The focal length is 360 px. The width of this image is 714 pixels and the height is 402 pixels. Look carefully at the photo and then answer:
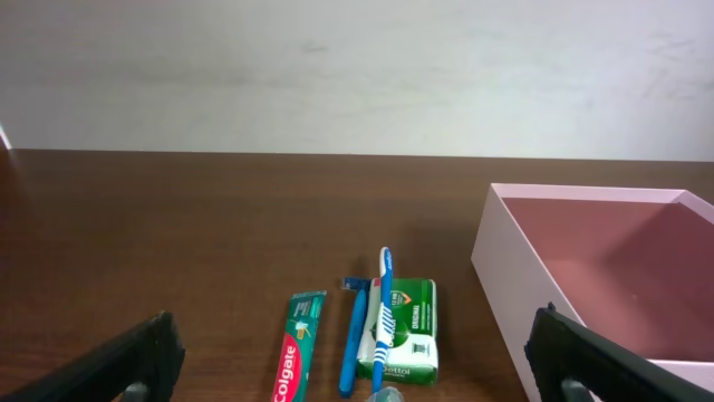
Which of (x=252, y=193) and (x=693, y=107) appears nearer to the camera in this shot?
(x=252, y=193)

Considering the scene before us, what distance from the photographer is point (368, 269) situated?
0.372 metres

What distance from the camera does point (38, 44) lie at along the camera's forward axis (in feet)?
1.702

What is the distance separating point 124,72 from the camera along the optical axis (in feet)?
1.781

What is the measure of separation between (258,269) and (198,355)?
103 mm

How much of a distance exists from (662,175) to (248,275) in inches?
26.63

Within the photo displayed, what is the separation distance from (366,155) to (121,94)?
399 mm

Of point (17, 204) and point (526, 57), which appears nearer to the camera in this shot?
point (17, 204)

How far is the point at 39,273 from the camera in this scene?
34.6cm

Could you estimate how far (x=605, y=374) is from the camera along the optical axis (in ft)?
0.221

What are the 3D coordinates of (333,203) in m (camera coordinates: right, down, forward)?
(-0.033, 0.002, 0.481)

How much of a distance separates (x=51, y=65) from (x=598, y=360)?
723 millimetres

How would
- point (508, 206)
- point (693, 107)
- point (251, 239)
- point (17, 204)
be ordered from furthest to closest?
point (693, 107), point (17, 204), point (251, 239), point (508, 206)

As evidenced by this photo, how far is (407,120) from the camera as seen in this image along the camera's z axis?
59.9 centimetres

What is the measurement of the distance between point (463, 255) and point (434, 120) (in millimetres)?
280

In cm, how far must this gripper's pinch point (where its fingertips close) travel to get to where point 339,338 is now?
21.6

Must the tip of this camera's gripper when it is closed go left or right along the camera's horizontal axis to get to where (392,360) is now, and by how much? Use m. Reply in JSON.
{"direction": "right", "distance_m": 0.025}

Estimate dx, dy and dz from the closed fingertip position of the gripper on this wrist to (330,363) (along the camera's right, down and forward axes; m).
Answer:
(-0.020, 0.090, 0.181)

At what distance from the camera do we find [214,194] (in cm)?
48.8

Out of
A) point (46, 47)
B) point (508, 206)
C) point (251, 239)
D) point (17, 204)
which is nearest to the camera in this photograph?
point (508, 206)

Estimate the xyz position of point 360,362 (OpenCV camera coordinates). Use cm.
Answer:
(0.2, 11.2, 25.3)

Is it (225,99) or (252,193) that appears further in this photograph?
(225,99)

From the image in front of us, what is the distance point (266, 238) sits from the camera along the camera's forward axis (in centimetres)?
41.1

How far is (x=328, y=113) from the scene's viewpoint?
58.9cm

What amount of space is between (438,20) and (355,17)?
0.122m

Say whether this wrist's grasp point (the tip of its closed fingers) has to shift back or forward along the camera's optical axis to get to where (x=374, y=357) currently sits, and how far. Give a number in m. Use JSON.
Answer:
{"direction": "forward", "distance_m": 0.152}

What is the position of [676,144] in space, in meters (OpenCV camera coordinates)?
(0.568, -0.103, 0.638)
